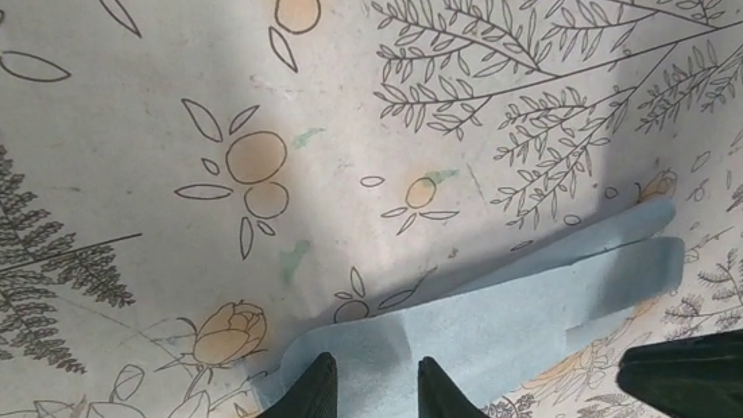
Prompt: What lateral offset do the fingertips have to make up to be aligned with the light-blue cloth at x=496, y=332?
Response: right 0.036 metres

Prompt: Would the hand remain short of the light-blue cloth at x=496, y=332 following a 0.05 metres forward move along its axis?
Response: no

